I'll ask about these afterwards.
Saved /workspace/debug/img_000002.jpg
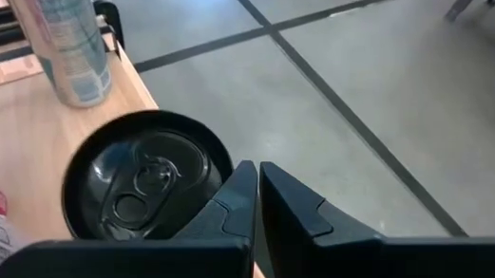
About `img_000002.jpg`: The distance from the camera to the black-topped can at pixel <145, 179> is 10 centimetres.
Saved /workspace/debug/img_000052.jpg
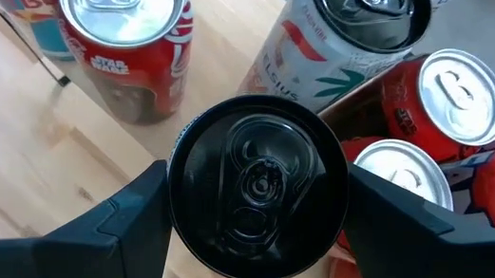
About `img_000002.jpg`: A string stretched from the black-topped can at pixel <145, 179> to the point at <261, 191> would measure 4 centimetres.
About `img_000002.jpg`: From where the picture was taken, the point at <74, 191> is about 10 centimetres away.
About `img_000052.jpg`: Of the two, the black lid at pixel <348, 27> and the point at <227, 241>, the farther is the black lid at pixel <348, 27>.
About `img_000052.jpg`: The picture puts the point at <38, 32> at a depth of 20 centimetres.
